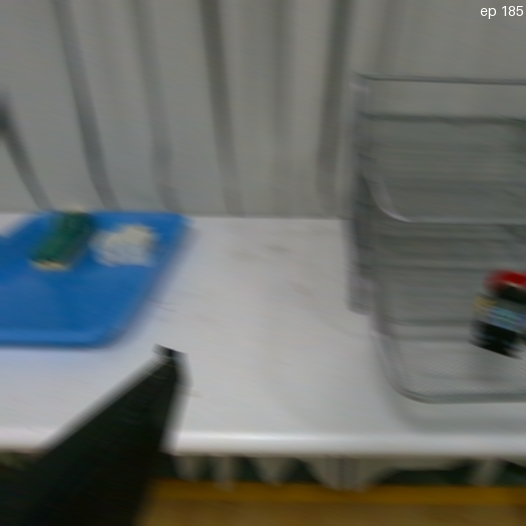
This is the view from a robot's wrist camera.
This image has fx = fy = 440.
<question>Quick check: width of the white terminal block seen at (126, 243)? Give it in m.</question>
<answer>~0.084 m</answer>
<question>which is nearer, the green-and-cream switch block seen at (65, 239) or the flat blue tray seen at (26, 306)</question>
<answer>The flat blue tray</answer>
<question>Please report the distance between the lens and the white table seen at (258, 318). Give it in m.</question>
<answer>~0.535 m</answer>
